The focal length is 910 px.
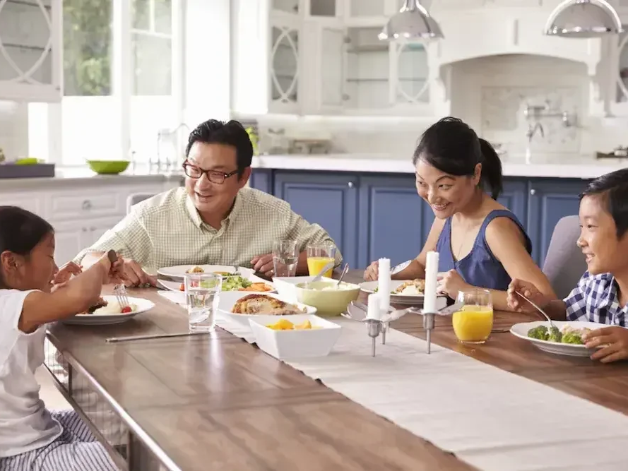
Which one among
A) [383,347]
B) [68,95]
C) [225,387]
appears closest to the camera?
[225,387]

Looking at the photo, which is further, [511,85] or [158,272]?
[511,85]

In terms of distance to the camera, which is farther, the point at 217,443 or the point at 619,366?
the point at 619,366

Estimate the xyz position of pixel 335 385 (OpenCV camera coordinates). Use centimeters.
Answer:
(4, 25, 150)

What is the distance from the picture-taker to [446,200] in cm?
247

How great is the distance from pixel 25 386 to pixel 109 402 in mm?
488

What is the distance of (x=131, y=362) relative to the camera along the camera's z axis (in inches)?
65.5

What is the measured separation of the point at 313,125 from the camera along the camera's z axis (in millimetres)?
6895

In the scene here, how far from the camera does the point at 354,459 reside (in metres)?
1.14

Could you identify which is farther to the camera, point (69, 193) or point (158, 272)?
point (69, 193)

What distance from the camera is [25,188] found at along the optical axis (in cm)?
466

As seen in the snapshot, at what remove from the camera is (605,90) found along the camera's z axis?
5.93m

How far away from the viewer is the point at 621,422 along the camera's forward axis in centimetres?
132

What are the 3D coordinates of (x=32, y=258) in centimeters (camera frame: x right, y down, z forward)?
(-61, 5, 195)

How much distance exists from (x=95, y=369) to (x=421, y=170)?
3.90 feet

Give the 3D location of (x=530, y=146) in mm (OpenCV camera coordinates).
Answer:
(1535, -630, 6416)

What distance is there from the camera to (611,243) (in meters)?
1.99

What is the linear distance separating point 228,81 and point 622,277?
4.56 metres

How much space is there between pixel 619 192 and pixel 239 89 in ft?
14.8

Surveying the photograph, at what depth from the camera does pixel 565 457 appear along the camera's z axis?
3.86 feet

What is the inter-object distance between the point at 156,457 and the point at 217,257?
5.54 feet

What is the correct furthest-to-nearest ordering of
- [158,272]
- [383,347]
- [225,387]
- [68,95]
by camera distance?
[68,95] > [158,272] > [383,347] > [225,387]

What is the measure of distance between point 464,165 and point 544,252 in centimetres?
265
